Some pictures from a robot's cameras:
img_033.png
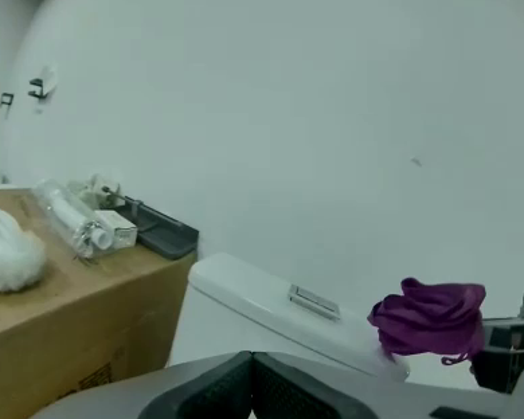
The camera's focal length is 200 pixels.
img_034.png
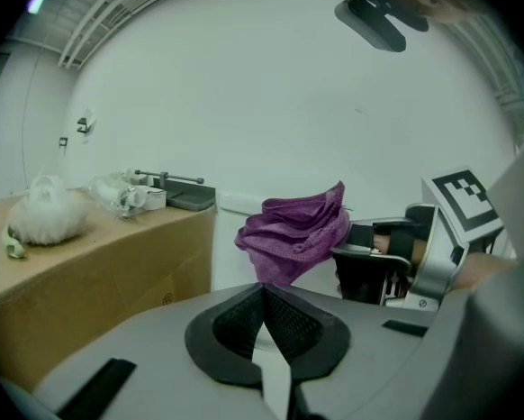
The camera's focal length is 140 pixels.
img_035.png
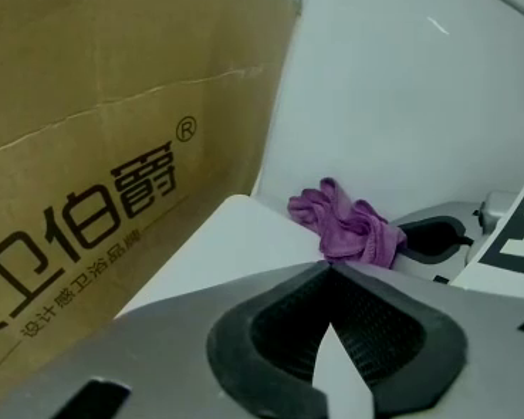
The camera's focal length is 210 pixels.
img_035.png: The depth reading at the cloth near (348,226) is 18.7 centimeters.
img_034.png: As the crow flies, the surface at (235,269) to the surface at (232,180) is 28.6 centimeters.
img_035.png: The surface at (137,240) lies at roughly 29.5 centimeters from the camera.
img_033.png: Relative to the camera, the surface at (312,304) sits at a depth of 28.1 centimeters.
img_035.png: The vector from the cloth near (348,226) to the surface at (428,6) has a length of 19.7 centimeters.
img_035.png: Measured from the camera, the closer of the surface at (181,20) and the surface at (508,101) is the surface at (508,101).
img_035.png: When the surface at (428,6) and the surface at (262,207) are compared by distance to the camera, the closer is the surface at (428,6).
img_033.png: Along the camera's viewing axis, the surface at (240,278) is 30.2 centimeters out.
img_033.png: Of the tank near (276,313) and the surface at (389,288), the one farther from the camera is the surface at (389,288).
